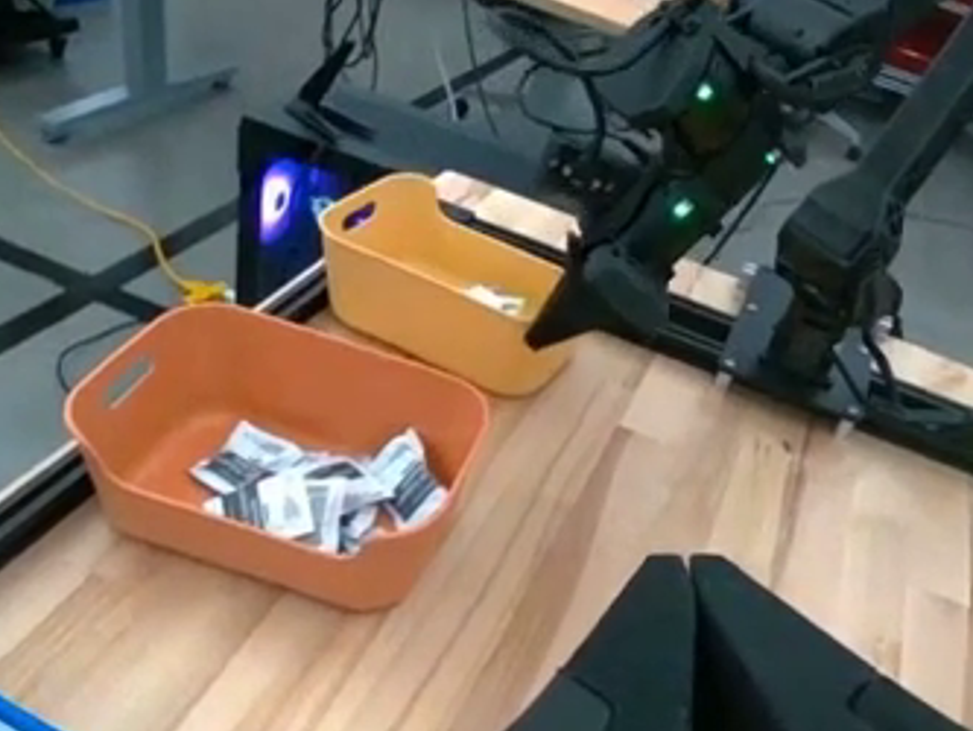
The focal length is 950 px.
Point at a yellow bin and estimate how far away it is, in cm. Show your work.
Location: (471, 331)
Edge pixels: (328, 211), (560, 369)
Apparent size = sqrt((560 - 328)^2 + (369 - 211)^2) = 281 px
Physical size: about 20.9 cm
Distance from the camera = focal length * physical size / apparent size = 950 * 20.9 / 281 = 70.7 cm
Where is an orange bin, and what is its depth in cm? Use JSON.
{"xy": [220, 364], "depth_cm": 58.5}
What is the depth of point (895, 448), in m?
0.781
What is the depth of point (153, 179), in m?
2.446
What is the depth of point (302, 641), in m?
0.498
